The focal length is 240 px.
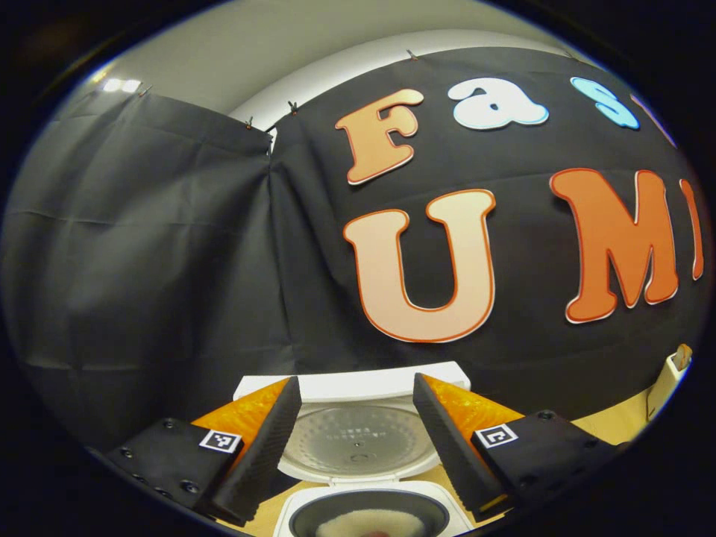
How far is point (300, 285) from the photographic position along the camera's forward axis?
2.301ft

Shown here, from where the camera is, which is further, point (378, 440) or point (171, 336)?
point (171, 336)

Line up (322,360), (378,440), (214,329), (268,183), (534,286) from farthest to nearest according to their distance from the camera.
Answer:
(268,183) > (322,360) > (214,329) > (534,286) > (378,440)

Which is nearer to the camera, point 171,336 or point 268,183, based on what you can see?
point 171,336

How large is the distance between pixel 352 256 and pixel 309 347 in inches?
12.77

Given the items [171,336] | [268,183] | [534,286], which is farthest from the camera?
[268,183]

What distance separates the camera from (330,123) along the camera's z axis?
0.691 meters

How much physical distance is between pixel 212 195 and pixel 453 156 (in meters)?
0.693

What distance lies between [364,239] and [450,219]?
0.212 metres

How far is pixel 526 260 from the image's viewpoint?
1.112ft

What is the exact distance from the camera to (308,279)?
0.699 metres

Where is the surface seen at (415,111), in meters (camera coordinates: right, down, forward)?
(0.153, -0.460, 0.479)

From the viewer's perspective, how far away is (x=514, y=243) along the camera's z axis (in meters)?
0.351

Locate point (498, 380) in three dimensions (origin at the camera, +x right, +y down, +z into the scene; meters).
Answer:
(0.282, 0.250, 0.367)

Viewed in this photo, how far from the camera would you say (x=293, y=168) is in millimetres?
763

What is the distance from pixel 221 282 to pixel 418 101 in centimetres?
78.2

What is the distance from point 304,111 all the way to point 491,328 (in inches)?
43.44

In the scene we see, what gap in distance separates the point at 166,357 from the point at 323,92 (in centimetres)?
119.5

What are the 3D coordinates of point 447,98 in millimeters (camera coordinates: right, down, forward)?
(228, -482, 422)

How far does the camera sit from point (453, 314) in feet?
1.357

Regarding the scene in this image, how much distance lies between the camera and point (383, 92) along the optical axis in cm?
54.4

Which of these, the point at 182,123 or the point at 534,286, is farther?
the point at 182,123

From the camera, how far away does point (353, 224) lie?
22.91 inches
